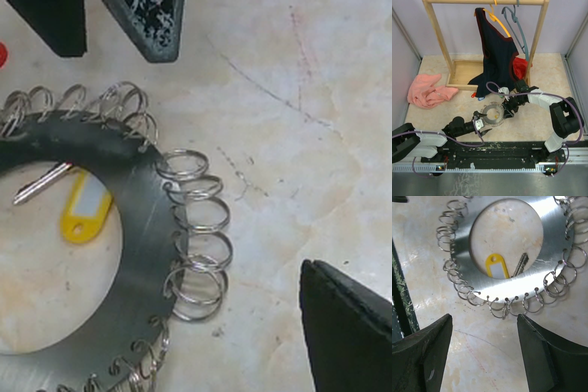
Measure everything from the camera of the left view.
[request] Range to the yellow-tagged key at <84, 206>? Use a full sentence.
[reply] From where the picture was taken, the yellow-tagged key at <84, 206> is about 10.0 in away.
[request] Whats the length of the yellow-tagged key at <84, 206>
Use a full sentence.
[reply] The longest measurement of the yellow-tagged key at <84, 206> is around 1.2 in.
